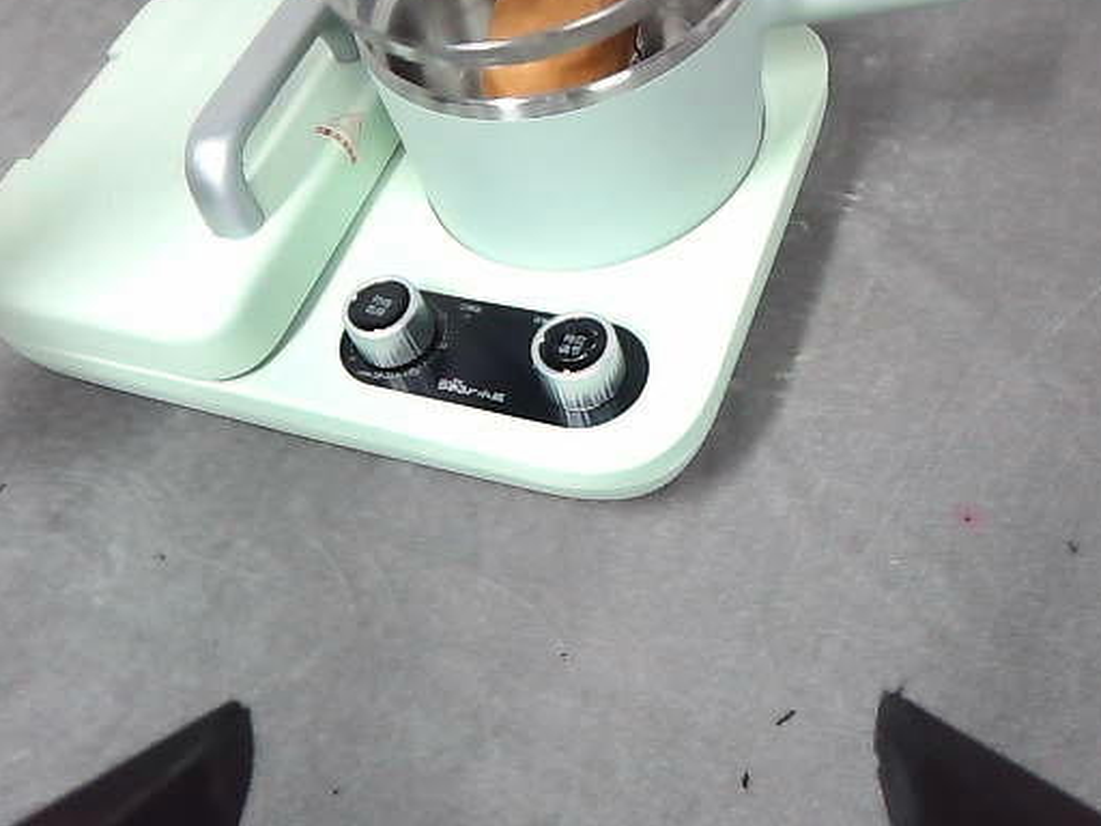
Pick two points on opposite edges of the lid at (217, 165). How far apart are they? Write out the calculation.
Physical size ≈ 17.7 cm
Opposite edges: (67, 349), (318, 44)
Size in pixels = √((318 − 67)² + (349 − 44)²) = 395 px
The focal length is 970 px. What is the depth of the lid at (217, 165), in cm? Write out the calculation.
Depth = focal length × physical size / size in pixels = 970 × 17.7 / 395 = 43.5 cm
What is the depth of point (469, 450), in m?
0.380
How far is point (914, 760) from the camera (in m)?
0.108
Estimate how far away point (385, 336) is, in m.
0.387
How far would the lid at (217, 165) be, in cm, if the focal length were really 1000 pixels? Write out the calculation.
Depth = focal length × physical size / size in pixels = 1000 × 17.7 / 395 = 44.8 cm
